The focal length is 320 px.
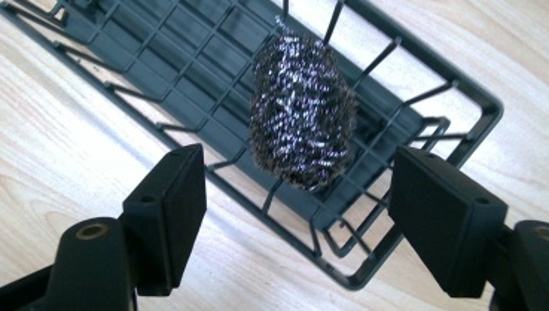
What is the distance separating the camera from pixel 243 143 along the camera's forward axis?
0.681 ft

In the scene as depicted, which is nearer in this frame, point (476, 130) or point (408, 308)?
point (476, 130)

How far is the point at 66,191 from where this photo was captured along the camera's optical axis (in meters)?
0.233

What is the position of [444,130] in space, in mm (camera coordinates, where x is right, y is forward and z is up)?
(85, 162, 13)

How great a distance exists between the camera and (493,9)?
8.61 inches

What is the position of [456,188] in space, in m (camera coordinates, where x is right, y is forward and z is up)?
(0.042, 0.075, -0.008)

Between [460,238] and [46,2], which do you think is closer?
[460,238]

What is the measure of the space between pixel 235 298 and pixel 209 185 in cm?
8.3

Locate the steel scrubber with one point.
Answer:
(299, 115)

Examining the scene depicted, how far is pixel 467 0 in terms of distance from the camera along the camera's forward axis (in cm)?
21.9

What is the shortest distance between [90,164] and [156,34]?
10.6cm

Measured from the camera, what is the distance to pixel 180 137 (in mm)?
227

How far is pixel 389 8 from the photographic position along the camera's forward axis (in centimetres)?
22.1

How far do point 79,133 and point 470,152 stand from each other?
241mm

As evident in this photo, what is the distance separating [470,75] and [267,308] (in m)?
0.215

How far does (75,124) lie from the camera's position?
0.758 ft

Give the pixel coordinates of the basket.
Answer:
(470, 101)

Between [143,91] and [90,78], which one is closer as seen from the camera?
[90,78]

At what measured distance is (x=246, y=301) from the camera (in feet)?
0.754
